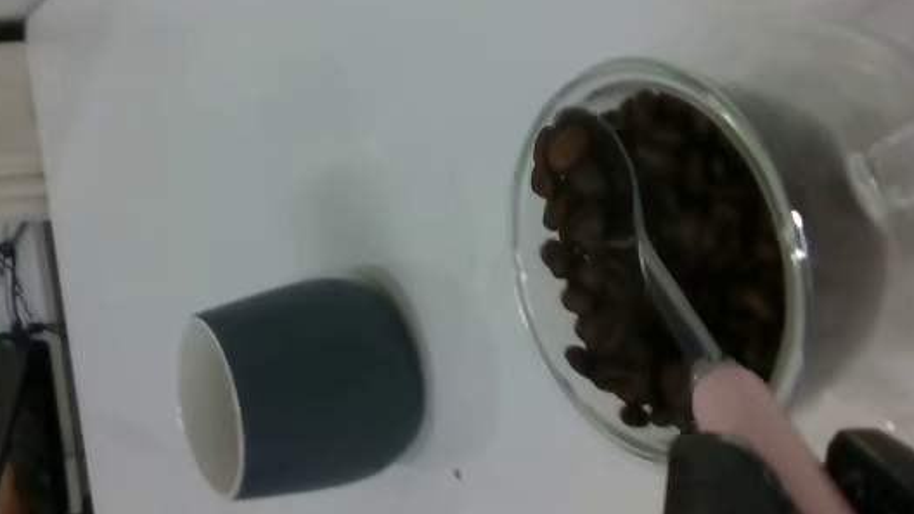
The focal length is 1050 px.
Please work out how wide the grey cup at <307, 386> is.
[a] 2.1 in [b] 4.4 in
-> b
Which is the more distant of the grey cup at <307, 386> and the coffee cup at <688, 257>?
[a] the grey cup [b] the coffee cup
-> a
